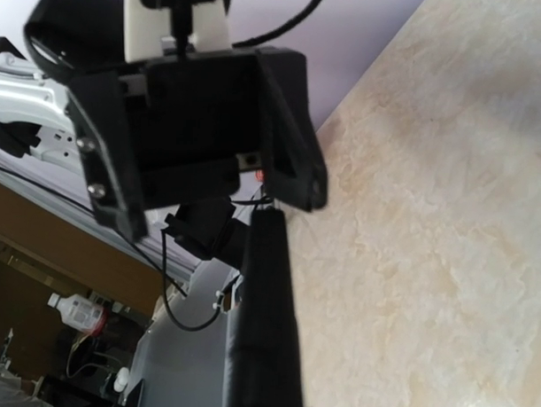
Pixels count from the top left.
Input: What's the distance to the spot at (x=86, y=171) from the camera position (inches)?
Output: 7.2 in.
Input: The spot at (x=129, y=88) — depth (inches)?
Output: 7.6 in.
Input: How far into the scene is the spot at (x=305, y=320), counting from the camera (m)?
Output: 0.460 m.
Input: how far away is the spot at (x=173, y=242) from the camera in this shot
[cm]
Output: 87.7 cm.
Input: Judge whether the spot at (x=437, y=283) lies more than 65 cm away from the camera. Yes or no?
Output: No.
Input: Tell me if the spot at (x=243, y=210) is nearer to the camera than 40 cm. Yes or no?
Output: No.
